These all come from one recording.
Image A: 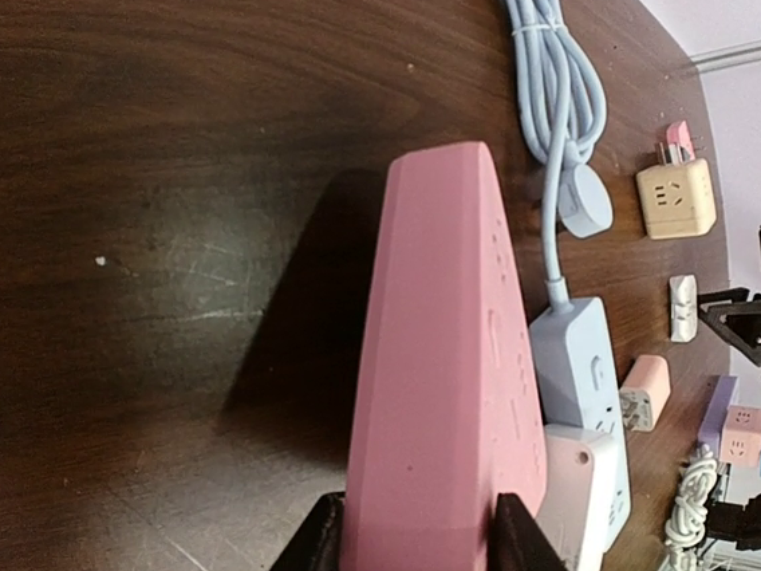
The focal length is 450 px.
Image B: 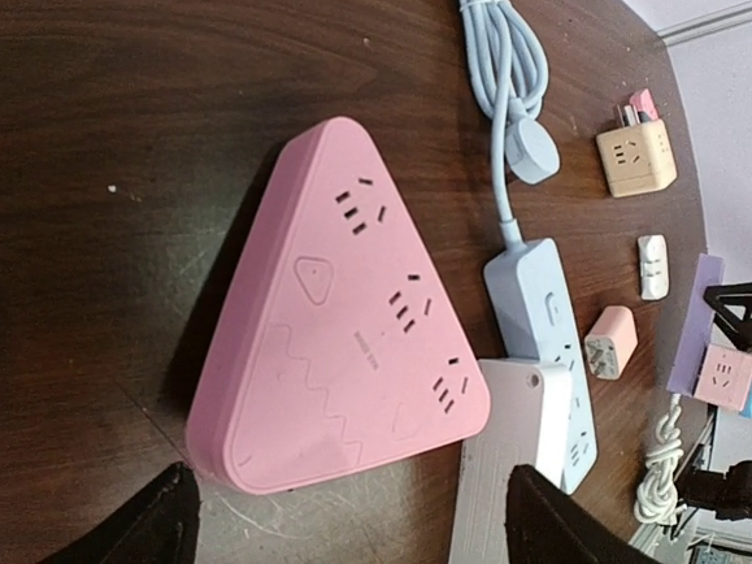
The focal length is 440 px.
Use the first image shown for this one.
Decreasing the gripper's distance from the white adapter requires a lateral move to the right.
